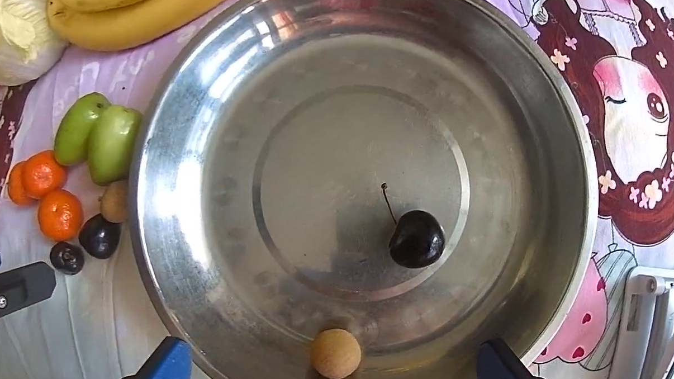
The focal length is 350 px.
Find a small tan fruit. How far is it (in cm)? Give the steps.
Position in the image: (336, 352)
Edges: (309, 354), (361, 354)
Apparent size = 361 − 309 = 52 px
Actual size ≈ 2.7 cm
Distance from the camera = focal length × actual size / apparent size = 350 × 2.7 / 52 = 18.2 cm
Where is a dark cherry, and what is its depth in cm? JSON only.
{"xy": [417, 237], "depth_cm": 15.4}
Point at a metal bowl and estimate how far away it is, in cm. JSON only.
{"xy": [568, 108], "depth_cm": 13.3}
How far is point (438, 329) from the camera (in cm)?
17.5
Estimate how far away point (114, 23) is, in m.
0.178
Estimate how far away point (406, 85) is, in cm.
17.8
